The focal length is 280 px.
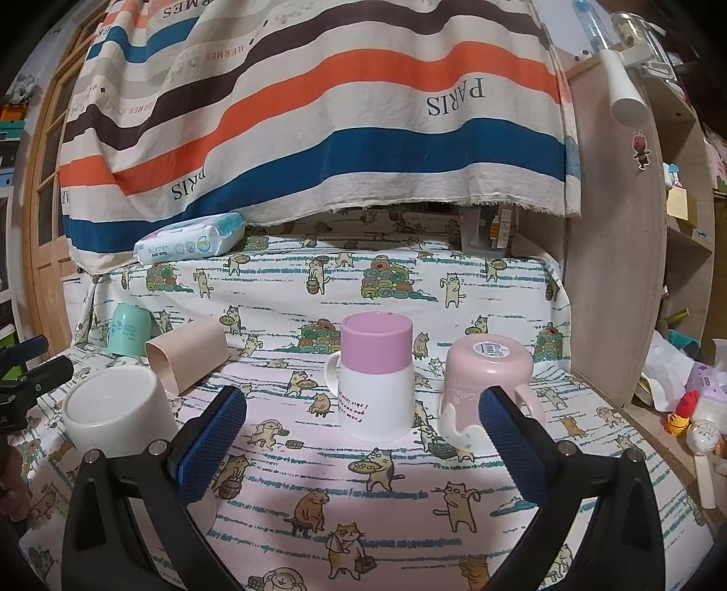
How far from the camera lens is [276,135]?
0.372 metres

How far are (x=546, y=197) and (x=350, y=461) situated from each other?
0.398 meters

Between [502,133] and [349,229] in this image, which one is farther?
[349,229]

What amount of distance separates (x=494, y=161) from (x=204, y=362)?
0.452 m

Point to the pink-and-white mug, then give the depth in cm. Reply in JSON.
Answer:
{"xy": [377, 378], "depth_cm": 22.7}

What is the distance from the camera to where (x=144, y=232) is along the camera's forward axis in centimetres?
44.2

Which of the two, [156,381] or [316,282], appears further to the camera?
[316,282]

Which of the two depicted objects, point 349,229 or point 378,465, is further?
point 349,229

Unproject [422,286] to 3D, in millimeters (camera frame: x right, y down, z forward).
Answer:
(86, -30, 398)

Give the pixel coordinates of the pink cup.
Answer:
(486, 382)

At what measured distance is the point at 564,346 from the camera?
0.371m

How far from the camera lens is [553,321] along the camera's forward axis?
15.73 inches

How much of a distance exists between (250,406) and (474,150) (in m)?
0.416

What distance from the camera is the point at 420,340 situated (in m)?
0.421

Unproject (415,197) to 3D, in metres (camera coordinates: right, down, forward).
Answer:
(0.077, -0.162, 0.386)

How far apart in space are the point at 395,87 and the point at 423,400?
0.423 metres

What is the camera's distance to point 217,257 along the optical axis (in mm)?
404

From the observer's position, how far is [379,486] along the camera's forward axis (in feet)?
0.607

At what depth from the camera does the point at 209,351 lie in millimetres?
326
